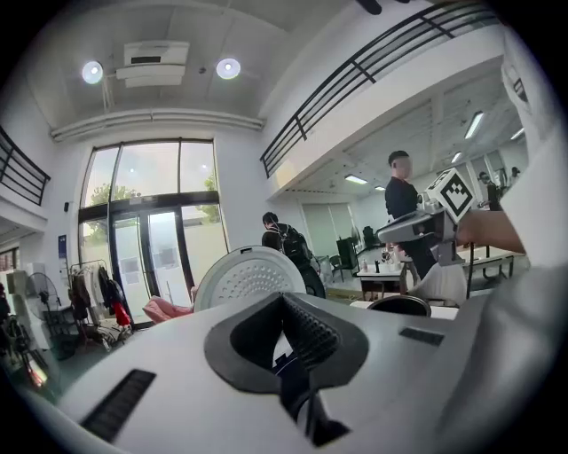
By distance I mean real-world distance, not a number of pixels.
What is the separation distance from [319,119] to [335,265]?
3.842 m

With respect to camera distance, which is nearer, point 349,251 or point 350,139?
point 350,139

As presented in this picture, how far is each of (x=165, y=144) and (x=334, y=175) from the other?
181.31 inches

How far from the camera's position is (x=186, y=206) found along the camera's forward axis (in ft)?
8.794

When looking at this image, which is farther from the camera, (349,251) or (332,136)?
(349,251)

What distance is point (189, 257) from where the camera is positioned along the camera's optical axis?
2513mm

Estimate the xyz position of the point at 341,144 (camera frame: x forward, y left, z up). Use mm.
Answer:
(1690, -906, 1236)

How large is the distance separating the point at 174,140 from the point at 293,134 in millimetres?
3144

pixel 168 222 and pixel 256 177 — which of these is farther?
pixel 256 177

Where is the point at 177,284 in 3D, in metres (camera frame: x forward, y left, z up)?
(2.260, 2.104, -1.175)

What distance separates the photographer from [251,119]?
10.608 ft

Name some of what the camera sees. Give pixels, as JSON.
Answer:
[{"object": "inner pot", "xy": [399, 304]}]

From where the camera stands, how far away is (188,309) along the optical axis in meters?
1.433

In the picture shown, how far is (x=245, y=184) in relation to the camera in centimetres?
330.1

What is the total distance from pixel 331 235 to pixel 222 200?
150.26 inches

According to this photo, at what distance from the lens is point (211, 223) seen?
9.606 ft

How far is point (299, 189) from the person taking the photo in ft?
13.184

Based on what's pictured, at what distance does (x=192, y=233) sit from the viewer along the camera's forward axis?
265.3 centimetres
